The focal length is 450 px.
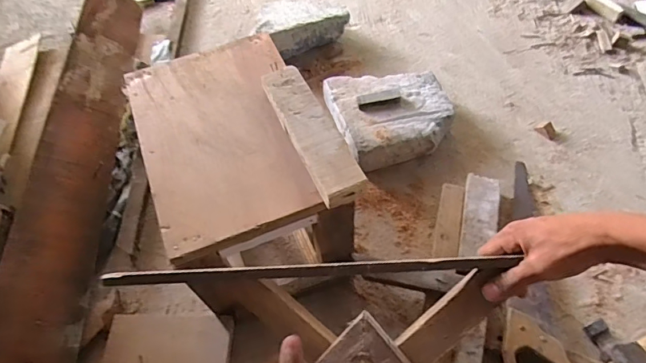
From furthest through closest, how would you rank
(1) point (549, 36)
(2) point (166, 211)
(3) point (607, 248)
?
1. (1) point (549, 36)
2. (2) point (166, 211)
3. (3) point (607, 248)

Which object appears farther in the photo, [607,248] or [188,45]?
[188,45]

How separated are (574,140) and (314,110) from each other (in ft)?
1.731

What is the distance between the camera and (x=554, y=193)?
747 millimetres

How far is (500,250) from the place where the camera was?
1.481 feet

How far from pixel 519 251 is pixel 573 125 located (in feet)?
1.678

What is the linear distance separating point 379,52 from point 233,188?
0.580 meters

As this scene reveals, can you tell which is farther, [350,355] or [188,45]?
[188,45]

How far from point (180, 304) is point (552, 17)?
3.180ft

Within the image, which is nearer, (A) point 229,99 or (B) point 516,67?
(A) point 229,99

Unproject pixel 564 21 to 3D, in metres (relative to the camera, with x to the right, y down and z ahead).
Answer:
(0.531, -0.353, 0.986)

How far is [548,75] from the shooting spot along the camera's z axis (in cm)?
90.9

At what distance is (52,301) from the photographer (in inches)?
25.23

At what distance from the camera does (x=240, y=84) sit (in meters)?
0.640

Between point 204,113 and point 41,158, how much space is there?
0.343 meters

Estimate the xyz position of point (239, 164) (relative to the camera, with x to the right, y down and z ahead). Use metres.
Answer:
(-0.104, -0.021, 0.558)

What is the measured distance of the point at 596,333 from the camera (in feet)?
1.945

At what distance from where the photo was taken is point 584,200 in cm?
73.9

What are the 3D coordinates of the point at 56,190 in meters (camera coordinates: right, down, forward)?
(-0.430, 0.015, 0.723)

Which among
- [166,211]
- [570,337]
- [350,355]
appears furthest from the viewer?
[570,337]

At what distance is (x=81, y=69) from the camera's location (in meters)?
0.879

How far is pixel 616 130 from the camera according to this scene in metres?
0.817

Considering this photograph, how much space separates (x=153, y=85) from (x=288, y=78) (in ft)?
0.670
